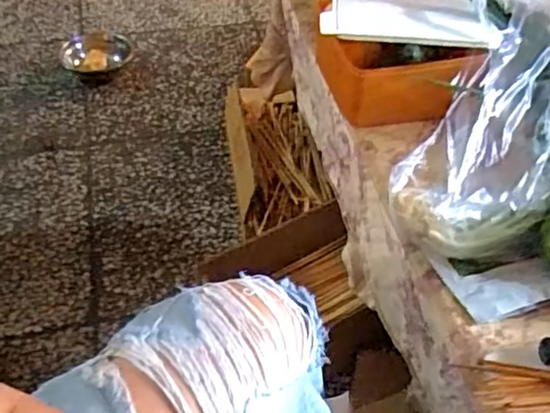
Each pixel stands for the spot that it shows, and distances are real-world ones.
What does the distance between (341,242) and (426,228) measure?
17.29 inches

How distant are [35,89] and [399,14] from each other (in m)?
1.06

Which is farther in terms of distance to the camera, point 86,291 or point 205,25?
point 205,25

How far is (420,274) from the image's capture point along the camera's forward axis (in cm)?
63.3

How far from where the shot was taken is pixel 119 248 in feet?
3.80

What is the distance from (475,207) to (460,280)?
73 mm

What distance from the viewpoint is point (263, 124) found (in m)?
1.26

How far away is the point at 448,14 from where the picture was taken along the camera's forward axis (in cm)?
77.2

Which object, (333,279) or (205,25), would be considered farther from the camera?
(205,25)

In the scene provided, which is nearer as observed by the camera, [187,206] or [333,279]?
[333,279]

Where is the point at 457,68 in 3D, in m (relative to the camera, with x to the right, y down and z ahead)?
(0.216, -0.163, 0.719)

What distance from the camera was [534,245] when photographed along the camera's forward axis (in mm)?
616

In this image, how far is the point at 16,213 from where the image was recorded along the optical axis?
1196mm

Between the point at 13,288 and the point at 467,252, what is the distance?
81.5 cm

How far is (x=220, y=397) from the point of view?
456 millimetres

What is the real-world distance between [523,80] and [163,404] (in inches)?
20.35

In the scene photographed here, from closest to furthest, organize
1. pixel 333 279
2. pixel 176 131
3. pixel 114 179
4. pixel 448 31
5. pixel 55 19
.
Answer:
pixel 448 31 < pixel 333 279 < pixel 114 179 < pixel 176 131 < pixel 55 19

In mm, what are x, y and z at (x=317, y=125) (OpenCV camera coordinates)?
(74, -141, 1060)

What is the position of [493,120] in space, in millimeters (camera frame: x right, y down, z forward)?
(236, -93, 660)

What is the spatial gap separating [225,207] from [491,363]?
0.77 m

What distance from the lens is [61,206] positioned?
1.22m

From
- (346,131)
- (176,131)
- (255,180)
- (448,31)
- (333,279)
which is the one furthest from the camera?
(176,131)

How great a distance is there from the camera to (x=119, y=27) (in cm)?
172.6
